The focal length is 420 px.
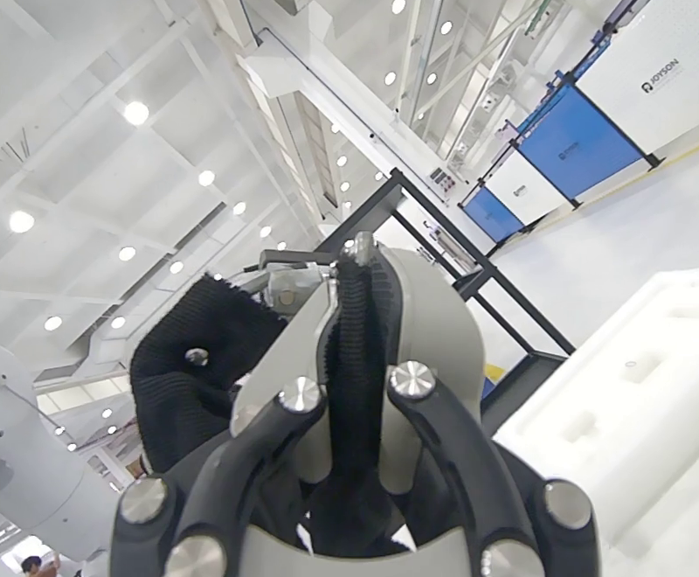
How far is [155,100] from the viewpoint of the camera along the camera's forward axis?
3318 mm

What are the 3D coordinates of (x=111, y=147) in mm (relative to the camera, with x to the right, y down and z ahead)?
(-1882, -1096, 3351)

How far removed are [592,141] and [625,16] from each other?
3.527 feet

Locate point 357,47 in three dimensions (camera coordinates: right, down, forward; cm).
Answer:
(7.6, -256.1, 443.6)

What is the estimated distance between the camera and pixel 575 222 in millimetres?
3882

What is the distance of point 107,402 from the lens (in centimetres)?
514.1

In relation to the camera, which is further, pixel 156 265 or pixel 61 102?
pixel 156 265

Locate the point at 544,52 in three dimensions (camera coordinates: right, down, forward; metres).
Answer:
(2.321, -2.811, 4.759)

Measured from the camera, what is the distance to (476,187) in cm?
489.0

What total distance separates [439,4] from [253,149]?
8.103 feet

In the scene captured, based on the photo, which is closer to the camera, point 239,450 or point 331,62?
point 239,450

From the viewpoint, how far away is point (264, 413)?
3.33 inches

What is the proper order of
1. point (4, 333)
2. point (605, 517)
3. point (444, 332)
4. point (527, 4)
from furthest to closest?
point (527, 4) > point (4, 333) > point (605, 517) > point (444, 332)

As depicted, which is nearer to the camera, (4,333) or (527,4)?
(4,333)

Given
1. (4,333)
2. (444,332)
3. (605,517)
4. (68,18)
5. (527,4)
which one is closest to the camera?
(444,332)

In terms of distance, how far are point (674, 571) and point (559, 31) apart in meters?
5.79

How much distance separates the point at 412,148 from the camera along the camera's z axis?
3.58m

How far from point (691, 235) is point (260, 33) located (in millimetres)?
3149

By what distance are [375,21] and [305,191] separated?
204.1 centimetres

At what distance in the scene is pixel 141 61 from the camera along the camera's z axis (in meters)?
2.88

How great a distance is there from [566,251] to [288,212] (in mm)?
3568

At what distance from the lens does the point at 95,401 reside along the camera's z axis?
5025 millimetres

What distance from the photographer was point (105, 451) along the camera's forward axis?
510.9cm
